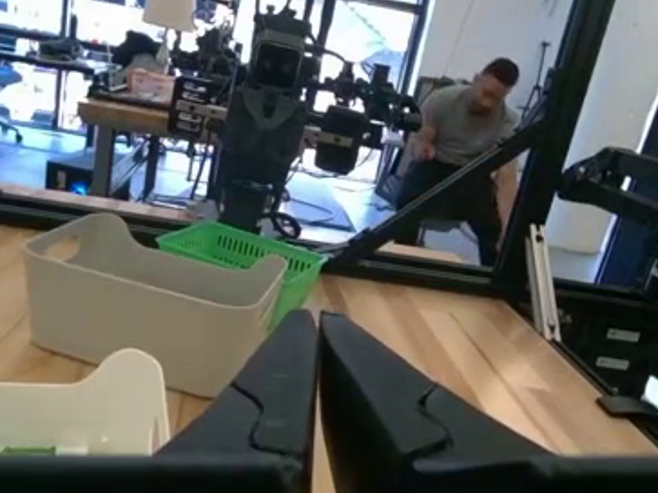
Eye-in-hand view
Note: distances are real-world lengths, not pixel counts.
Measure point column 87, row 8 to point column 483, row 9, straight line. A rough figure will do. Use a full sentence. Taking depth into account, point column 87, row 8 and point column 483, row 9 are 2.8 meters apart.
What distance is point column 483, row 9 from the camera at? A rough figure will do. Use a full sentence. From the viewpoint of this photo, point column 483, row 9 is 4.2 meters away.
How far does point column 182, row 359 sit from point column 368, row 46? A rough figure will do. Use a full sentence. The segment joining point column 368, row 46 and point column 182, row 359 has a length of 4.3 meters.
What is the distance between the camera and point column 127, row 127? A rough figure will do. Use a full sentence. In camera coordinates, point column 127, row 127 has a depth of 2.0 meters.
